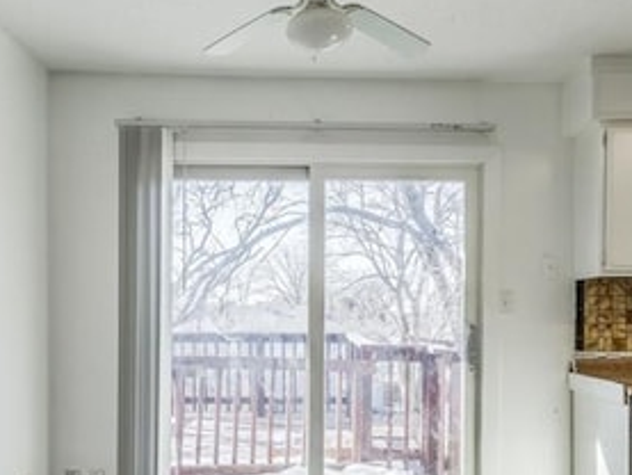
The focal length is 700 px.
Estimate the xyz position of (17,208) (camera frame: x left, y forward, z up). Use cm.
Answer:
(143, 340, 12)

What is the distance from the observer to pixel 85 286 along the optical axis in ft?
12.3

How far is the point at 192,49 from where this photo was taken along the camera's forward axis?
3.49 m

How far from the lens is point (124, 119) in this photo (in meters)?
3.80

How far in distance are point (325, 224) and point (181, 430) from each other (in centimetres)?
139

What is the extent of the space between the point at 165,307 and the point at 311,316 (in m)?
0.78

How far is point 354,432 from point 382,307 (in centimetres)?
71

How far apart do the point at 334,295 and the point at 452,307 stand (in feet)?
2.17

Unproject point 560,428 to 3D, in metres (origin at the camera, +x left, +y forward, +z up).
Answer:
(-1.32, 3.69, -1.04)

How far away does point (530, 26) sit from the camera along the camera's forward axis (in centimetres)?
316

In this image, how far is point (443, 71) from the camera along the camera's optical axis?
374cm

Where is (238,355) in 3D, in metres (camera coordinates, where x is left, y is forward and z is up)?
(0.43, 3.85, -0.66)

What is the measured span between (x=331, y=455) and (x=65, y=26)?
2.51 m

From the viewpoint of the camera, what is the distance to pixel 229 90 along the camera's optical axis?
3.87m

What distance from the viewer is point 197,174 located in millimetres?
3932

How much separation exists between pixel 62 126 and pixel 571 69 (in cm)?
268

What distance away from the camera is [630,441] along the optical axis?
3.04m

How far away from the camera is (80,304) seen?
12.3 feet
